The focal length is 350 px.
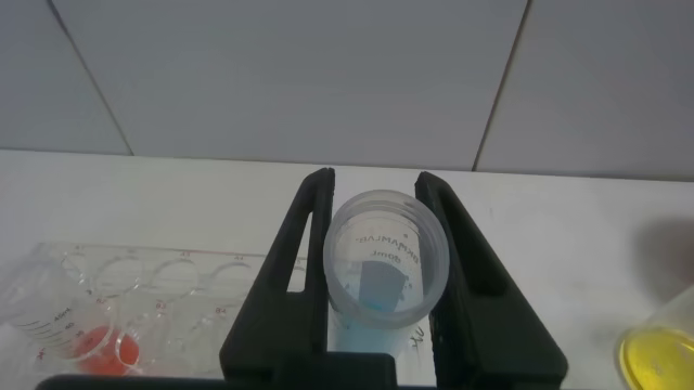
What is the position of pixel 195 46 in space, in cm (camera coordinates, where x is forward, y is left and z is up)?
(31.6, 13.4, 13.8)

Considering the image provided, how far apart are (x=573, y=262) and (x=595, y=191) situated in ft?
0.368

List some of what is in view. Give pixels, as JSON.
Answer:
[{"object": "beaker", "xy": [662, 352]}]

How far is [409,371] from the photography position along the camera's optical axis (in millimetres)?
244

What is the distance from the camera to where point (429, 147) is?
0.377 meters

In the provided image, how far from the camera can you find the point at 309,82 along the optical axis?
334 millimetres

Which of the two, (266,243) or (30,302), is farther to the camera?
(266,243)

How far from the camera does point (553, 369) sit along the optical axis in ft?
0.204

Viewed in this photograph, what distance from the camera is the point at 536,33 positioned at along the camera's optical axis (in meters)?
0.287

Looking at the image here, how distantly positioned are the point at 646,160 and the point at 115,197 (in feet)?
1.849

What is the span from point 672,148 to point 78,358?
1.709 feet

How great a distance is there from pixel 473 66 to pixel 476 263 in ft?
0.906

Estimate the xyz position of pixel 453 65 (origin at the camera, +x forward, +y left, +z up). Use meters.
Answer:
(0.312, -0.097, 0.119)

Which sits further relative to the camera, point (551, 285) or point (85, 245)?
point (85, 245)

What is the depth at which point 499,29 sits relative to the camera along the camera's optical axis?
288 mm

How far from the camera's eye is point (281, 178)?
15.31 inches

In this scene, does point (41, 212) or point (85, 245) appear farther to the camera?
point (41, 212)

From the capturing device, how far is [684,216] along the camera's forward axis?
1.130ft
